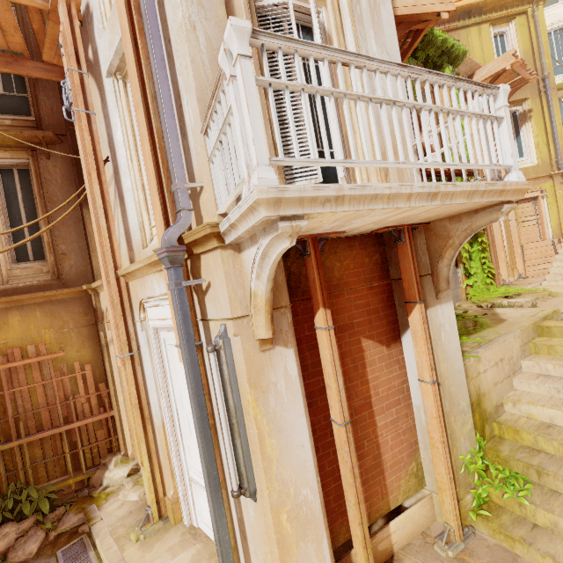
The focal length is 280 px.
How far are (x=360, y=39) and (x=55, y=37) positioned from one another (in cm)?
596

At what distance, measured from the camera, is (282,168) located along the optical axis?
12.5 feet

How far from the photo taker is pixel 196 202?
10.6 feet

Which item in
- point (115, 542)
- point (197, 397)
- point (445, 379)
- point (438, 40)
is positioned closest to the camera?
point (197, 397)

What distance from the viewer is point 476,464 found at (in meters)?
4.20

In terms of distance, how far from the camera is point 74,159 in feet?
22.2

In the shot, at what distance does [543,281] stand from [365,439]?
12554 millimetres

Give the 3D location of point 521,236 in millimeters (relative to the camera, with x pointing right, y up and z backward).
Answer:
(11556, 2184, -13570)

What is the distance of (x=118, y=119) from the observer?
16.8ft

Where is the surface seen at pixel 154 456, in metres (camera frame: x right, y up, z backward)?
(-2.28, -3.15, -5.05)

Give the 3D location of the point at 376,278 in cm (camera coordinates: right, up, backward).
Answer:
(139, 5, -413)

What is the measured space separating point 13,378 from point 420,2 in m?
10.9

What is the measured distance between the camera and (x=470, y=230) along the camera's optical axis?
11.6 ft

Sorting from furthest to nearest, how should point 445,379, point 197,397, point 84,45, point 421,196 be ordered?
point 84,45
point 445,379
point 197,397
point 421,196

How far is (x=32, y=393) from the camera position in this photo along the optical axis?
6.20 metres

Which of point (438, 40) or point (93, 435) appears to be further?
point (438, 40)

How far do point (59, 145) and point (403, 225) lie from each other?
26.8ft

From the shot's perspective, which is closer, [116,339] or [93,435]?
[116,339]

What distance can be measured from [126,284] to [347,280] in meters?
4.00

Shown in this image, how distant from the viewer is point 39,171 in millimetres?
6785

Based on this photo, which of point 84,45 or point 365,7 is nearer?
point 365,7

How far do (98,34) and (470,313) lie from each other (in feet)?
34.2

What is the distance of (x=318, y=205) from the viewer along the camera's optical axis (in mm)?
2002
